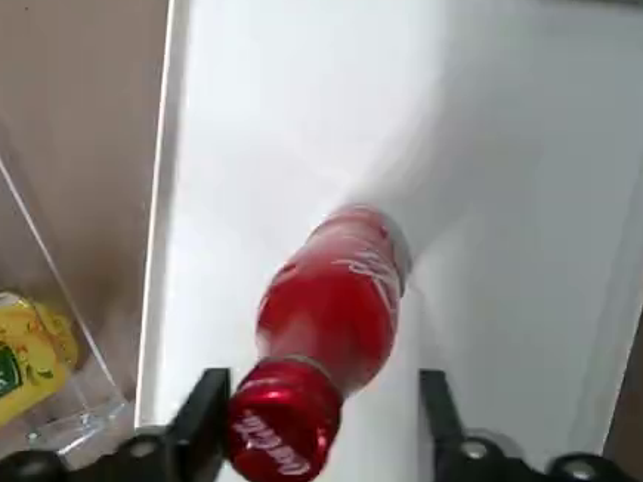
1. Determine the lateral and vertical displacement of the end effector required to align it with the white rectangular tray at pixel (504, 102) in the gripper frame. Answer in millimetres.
To line the gripper up with the white rectangular tray at pixel (504, 102) in its own frame, it should move 82 millimetres to the right and 88 millimetres up.
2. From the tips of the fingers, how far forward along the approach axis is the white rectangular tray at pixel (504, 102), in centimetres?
The white rectangular tray at pixel (504, 102) lies ahead of the gripper tips, along the gripper axis, by 15 centimetres.
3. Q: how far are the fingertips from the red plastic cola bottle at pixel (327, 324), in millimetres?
The red plastic cola bottle at pixel (327, 324) is located 28 millimetres from the end effector's fingertips.
